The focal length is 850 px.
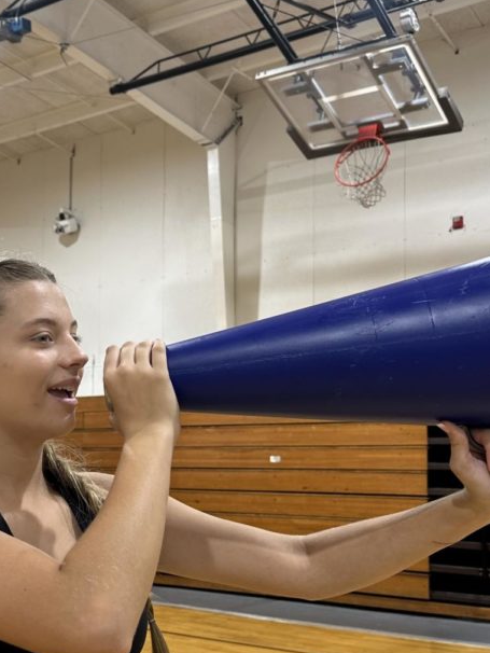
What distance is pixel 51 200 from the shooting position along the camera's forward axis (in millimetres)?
10291

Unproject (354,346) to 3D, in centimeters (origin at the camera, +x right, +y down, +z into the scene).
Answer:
(12, 2, 94)

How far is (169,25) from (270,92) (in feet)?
6.95

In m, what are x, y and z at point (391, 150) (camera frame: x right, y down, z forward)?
(1.33, -1.60, 8.06)

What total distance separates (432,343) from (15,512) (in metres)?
0.49

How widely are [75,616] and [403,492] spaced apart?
6.55 meters

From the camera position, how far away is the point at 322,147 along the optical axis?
6.87 metres

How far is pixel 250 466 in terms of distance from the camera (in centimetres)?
775

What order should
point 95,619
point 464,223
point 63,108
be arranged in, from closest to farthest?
point 95,619, point 464,223, point 63,108

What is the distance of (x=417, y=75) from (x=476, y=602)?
3881mm

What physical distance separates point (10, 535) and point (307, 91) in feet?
18.9

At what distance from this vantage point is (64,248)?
10.1 m

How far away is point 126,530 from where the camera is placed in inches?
29.4

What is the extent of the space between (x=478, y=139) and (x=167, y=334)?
3608 mm

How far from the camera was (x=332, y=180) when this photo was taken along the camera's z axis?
841 centimetres

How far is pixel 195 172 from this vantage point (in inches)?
368

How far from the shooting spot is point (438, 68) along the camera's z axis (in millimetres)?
8145

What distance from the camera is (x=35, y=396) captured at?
0.89m

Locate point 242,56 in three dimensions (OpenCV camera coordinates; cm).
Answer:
(-3, -231, 754)

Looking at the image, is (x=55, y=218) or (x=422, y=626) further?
(x=55, y=218)

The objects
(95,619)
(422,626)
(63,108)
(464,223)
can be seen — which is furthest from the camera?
(63,108)

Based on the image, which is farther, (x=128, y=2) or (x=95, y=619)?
(x=128, y=2)

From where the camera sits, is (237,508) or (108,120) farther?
(108,120)
